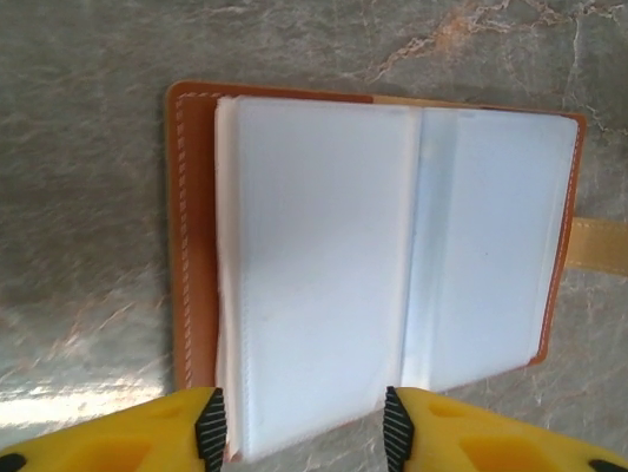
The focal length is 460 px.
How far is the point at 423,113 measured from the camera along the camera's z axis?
0.138m

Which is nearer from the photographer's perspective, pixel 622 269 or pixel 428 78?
pixel 428 78

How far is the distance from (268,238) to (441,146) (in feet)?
0.202

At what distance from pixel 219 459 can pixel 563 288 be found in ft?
0.575

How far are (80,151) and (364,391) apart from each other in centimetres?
10.8

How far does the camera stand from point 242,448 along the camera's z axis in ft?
0.429

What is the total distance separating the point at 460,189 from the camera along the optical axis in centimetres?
15.0

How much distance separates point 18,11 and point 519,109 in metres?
0.153

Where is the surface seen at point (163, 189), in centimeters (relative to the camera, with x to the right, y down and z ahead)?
(-3.8, -1.2, 11.5)

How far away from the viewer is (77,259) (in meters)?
0.108

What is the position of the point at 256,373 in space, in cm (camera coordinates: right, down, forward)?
(-1.6, 3.8, 12.7)

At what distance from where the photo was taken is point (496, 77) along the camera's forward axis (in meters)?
0.160

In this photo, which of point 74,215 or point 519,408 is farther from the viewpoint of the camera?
point 519,408

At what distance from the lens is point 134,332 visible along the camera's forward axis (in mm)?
119

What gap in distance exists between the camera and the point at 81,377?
0.377 feet

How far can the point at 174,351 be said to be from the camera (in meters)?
0.120

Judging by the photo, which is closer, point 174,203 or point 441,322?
point 174,203

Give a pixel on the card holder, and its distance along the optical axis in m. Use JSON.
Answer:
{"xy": [375, 261], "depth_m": 0.140}
